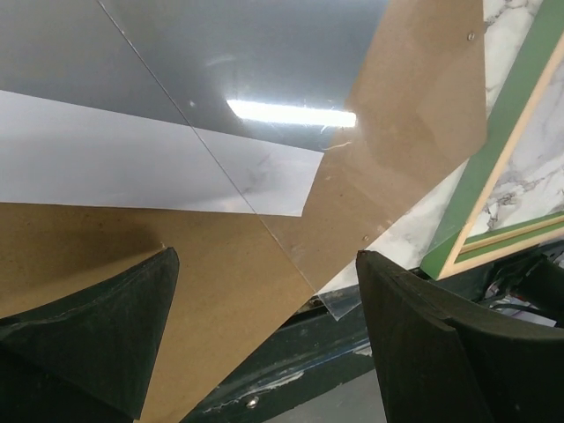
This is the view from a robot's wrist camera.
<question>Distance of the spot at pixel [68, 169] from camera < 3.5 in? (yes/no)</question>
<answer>no</answer>
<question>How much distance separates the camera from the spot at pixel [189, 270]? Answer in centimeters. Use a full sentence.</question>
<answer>Along the camera's viewing axis, the spot at pixel [189, 270] is 17.5 cm out.</answer>
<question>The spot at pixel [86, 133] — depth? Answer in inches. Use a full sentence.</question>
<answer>From the viewpoint of this photo, the spot at pixel [86, 133] is 4.8 in away.</answer>
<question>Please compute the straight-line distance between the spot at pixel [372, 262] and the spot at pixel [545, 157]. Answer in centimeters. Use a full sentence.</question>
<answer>The distance from the spot at pixel [372, 262] to the spot at pixel [545, 157] is 31.1 cm.</answer>
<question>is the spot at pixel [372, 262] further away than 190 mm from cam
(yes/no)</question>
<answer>no</answer>
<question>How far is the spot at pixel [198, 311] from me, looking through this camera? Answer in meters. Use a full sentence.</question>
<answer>From where the picture was taken, the spot at pixel [198, 311] is about 0.193 m away.</answer>
